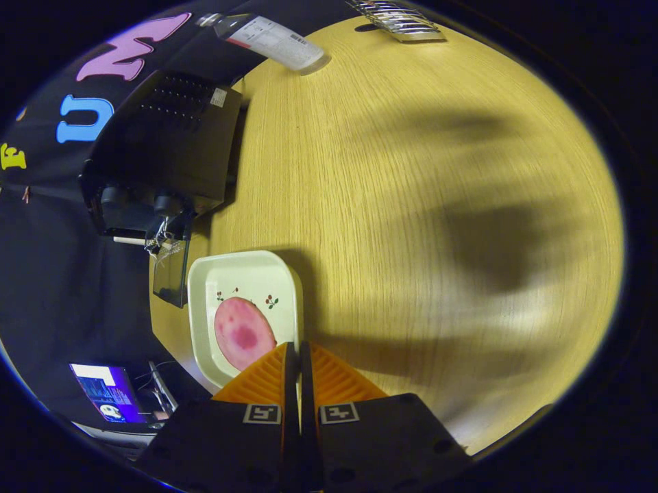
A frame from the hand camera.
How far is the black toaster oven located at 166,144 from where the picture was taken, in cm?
17.8
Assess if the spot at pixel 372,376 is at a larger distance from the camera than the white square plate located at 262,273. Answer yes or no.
No.
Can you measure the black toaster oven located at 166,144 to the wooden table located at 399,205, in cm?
24.9
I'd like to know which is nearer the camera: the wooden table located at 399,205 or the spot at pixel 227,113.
wooden table located at 399,205
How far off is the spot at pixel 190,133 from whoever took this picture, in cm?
20.2
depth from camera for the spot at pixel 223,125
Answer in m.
0.240
